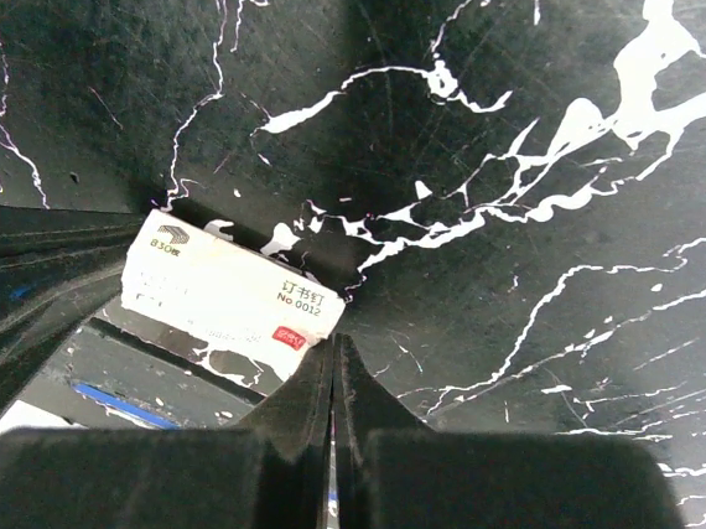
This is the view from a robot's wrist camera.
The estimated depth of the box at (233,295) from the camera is 13 cm.
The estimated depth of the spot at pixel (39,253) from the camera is 10 cm.
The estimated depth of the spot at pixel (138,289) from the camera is 12 cm.
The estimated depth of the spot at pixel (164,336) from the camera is 18 cm.
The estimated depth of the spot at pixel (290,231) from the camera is 13 cm.
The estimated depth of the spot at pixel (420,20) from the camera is 9 cm.
